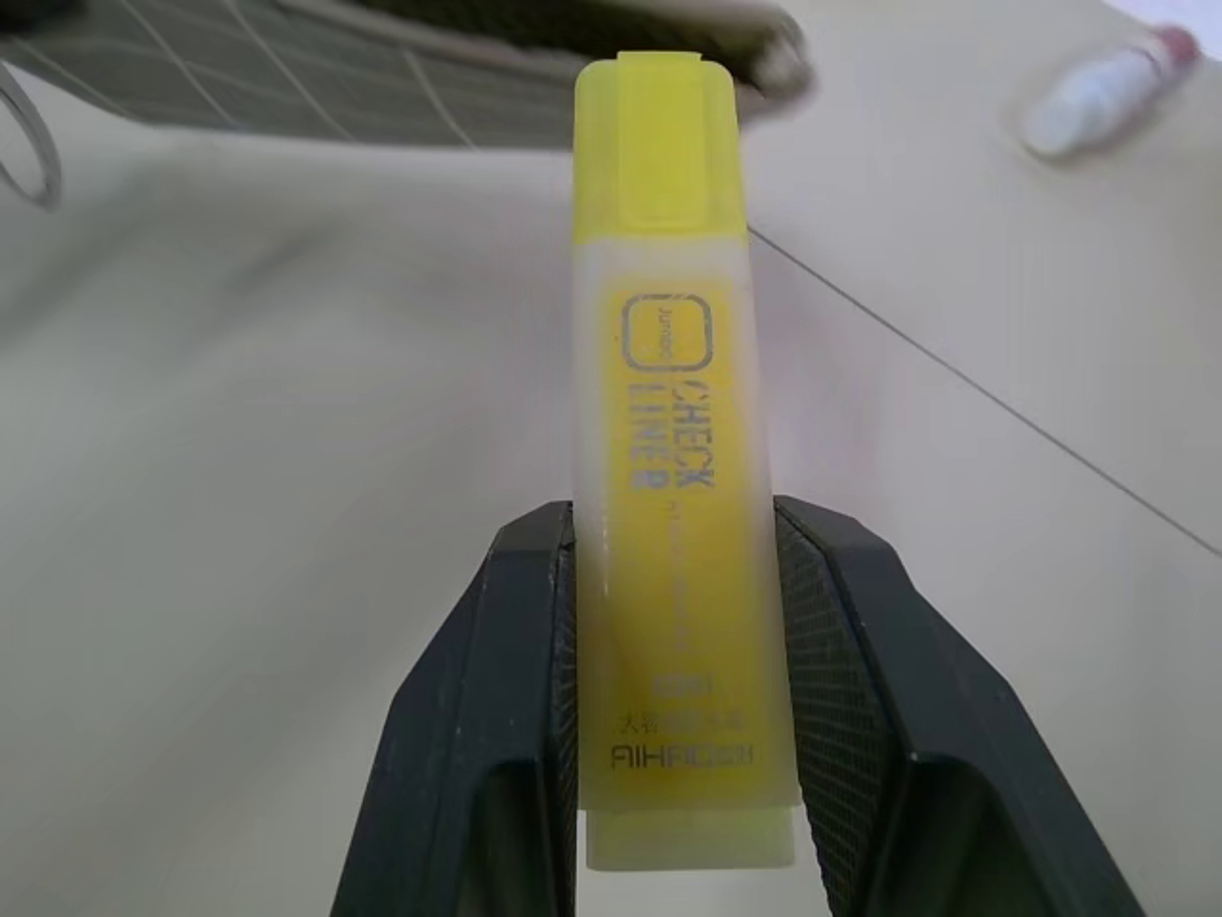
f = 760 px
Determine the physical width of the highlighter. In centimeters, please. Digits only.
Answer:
2.2
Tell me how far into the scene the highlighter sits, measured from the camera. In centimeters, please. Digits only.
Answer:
9.3
